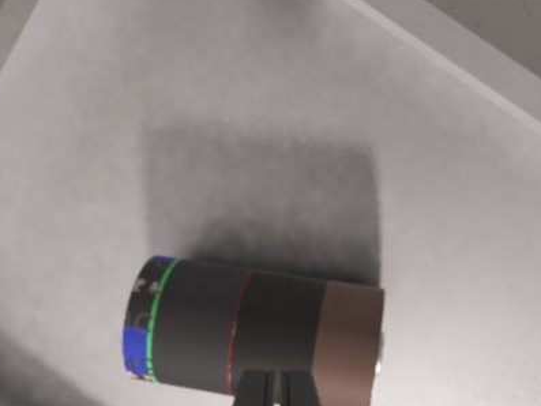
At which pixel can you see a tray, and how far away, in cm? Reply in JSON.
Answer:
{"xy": [308, 168], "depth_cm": 17.0}

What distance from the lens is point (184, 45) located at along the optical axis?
0.172 metres

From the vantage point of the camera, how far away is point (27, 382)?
0.631 feet

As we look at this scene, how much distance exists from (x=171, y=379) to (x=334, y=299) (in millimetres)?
45

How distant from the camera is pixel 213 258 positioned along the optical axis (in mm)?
177

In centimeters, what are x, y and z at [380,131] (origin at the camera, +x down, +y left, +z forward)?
(-1.9, -2.9, 16.5)

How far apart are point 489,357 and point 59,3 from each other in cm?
15.0

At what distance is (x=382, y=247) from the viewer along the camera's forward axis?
0.168 metres

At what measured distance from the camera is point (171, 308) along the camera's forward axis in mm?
148

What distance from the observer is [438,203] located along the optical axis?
0.164 metres

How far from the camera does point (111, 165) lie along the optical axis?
0.180 meters

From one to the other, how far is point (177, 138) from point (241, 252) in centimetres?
3.7

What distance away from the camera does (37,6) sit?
0.162 metres

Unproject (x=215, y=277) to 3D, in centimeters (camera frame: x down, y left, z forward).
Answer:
(1.8, 1.3, 15.3)

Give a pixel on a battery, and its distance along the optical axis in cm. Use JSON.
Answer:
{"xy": [254, 329], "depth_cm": 14.4}
